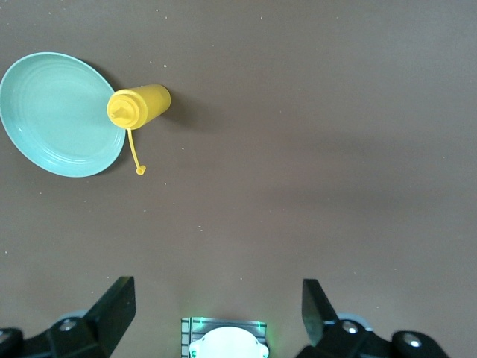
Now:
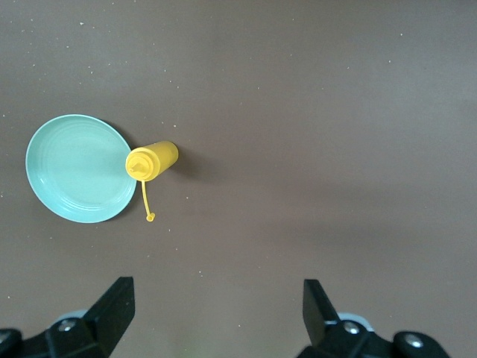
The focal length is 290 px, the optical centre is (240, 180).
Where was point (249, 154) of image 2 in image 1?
[250, 98]
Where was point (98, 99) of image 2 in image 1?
[73, 34]
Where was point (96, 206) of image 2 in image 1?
[84, 159]
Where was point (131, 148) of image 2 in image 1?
[115, 91]
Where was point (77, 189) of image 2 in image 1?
[62, 140]
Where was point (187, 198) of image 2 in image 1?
[183, 148]
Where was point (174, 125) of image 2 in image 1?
[164, 65]
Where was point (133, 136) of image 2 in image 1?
[118, 79]
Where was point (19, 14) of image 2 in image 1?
out of view
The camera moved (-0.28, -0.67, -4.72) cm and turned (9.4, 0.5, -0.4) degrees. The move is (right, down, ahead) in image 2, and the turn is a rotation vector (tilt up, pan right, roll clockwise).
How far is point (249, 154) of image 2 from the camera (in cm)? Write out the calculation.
Same point in image 1: (250, 98)
Lens distortion: small
With the camera's turn undone = (250, 98) rotated by (-9.4, -0.5, 0.4) degrees = (248, 148)
Parallax in y = 148 − 154 = -6 px, too small to triangulate
Depth by eye ≈ 53.2 cm
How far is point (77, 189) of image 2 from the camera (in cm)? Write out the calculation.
Same point in image 1: (62, 140)
Lens distortion: small
With the camera's turn undone = (62, 140) rotated by (-9.4, -0.5, 0.4) degrees = (60, 187)
Parallax in x = 60 − 77 = -17 px
Pixels from centre = 60 − 240 = -180 px
Depth = (focal length × move right − pixels from centre × move ahead) / parallax = (290 × (-0.28) − (-180) × (-4.72)) / (-17) = (-81.2 − 849.6) / (-17) = -930.8 / (-17) = 54.8 cm
